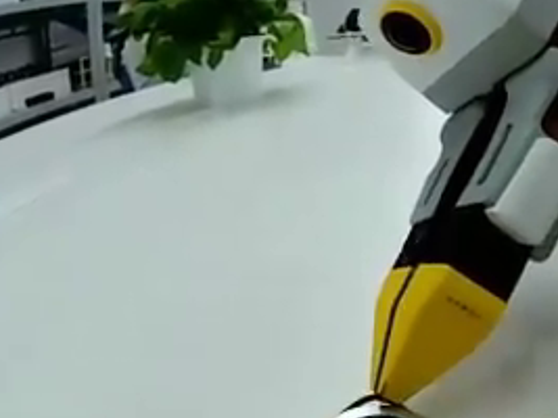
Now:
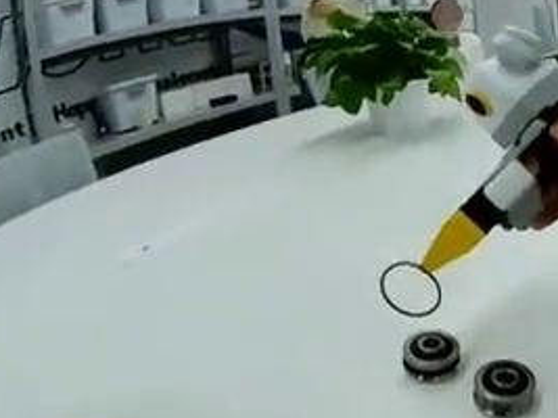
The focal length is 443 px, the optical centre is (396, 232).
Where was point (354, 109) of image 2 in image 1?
[174, 76]
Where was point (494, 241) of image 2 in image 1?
[396, 217]
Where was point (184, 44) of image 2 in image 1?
[4, 39]
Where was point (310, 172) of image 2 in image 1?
[116, 153]
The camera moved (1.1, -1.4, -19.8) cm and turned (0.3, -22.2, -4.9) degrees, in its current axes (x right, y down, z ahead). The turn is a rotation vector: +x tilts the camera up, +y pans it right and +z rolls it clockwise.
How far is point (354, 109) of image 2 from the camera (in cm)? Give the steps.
In image 1: (174, 76)
Lens distortion: too large to triangulate
Depth by eye ≈ 98.2 cm
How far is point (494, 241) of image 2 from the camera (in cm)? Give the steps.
In image 1: (396, 217)
Lens distortion: small
With the camera's turn undone = (396, 217) rotated by (-0.3, 22.2, 4.9) degrees = (578, 226)
Shift in x = 578 - 494 = 84 px
Pixels from centre = 578 - 396 = 182 px
Depth = (focal length · move right - pixels from centre · move ahead) / shift = (443 · 1.1 - 182 · (-19.8)) / 84 = (487.3 - (-3603.6)) / 84 = 4090.9 / 84 = 48.7 cm
